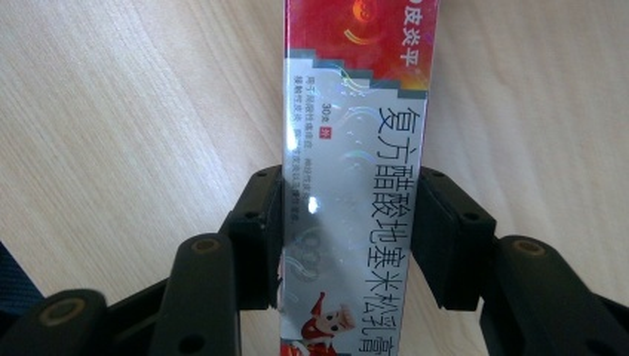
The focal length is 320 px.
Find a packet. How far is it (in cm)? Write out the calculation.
Pixel: (359, 42)
Opposite edges: (283, 176), (417, 179)
Apparent size = √((417 − 283)² + (179 − 176)²) = 134 px
Physical size ≈ 3.3 cm
Depth = focal length × physical size / apparent size = 320 × 3.3 / 134 = 7.9 cm
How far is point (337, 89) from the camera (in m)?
0.075
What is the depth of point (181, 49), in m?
0.145
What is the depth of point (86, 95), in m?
0.146
